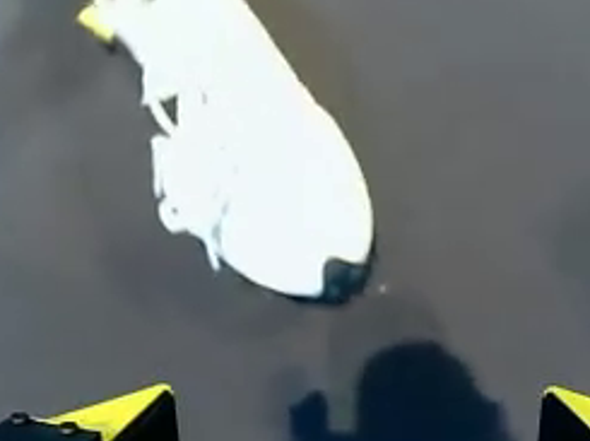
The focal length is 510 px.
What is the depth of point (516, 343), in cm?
29.4
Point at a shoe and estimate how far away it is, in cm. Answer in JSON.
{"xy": [258, 174], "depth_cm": 25.3}
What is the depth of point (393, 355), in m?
0.296
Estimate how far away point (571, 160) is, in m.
0.319
